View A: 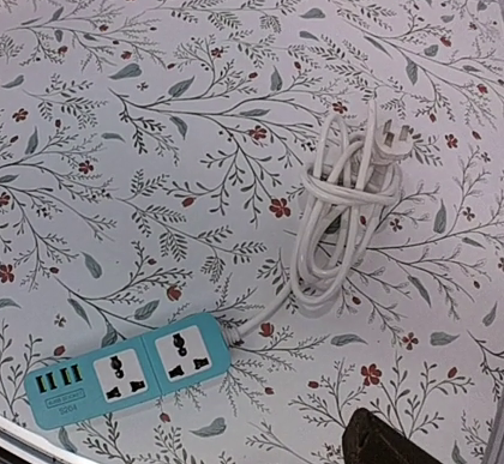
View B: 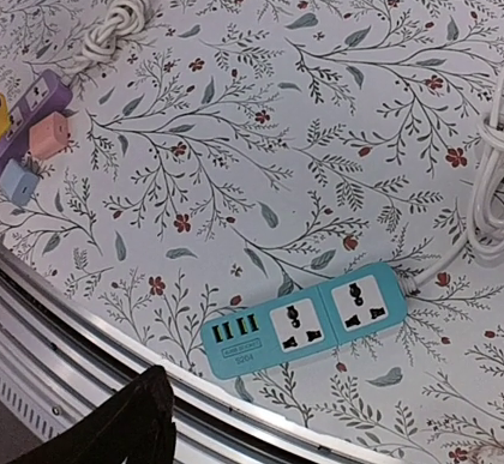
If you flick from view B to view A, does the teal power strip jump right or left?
Left
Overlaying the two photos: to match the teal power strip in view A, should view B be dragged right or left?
Left
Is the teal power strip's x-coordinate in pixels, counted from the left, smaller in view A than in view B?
Yes
